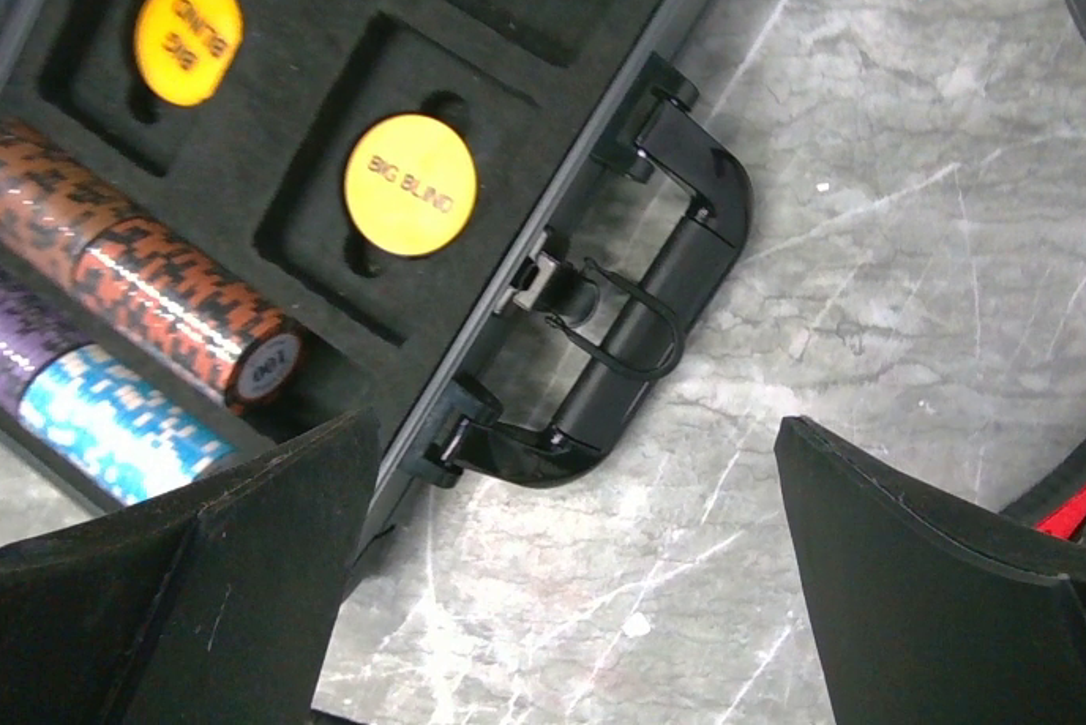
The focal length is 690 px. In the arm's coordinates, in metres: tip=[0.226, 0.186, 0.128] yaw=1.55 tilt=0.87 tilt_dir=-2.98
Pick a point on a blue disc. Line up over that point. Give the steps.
Blue disc: at (134, 441)
Going straight down, the gripper lands at: (645, 390)
Gap right in the image ~ -0.167 m
Gap up in the image ~ -0.016 m
Image right, in the arm's axes = (cos(yaw), sin(yaw)) = (cos(1.55), sin(1.55)) = (0.021, 1.000)
Image up, in the arm's axes = (-sin(yaw), cos(yaw)) = (-1.000, 0.021)
Move = gap right * image right + gap up * image up = -0.167 * (0.021, 1.000) + (-0.016) * (-1.000, 0.021) = (0.012, -0.167) m
New position = tip + move = (0.226, 0.186) + (0.012, -0.167) = (0.238, 0.019) m
Length of the move = sqrt(0.012**2 + (-0.167)**2) = 0.167 m
Already lined up (within 0.02 m)? 0.167 >= 0.02, so no
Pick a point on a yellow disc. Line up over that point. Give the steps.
Yellow disc: at (409, 180)
Going straight down, the gripper lands at: (645, 390)
Gap right in the image ~ -0.079 m
Gap up in the image ~ 0.072 m
Image right, in the arm's axes = (cos(yaw), sin(yaw)) = (cos(1.55), sin(1.55)) = (0.021, 1.000)
Image up, in the arm's axes = (-sin(yaw), cos(yaw)) = (-1.000, 0.021)
Move = gap right * image right + gap up * image up = -0.079 * (0.021, 1.000) + 0.072 * (-1.000, 0.021) = (-0.074, -0.077) m
New position = tip + move = (0.226, 0.186) + (-0.074, -0.077) = (0.152, 0.109) m
Length of the move = sqrt((-0.074)**2 + (-0.077)**2) = 0.107 m
Already lined up (within 0.02 m)? 0.107 >= 0.02, so no
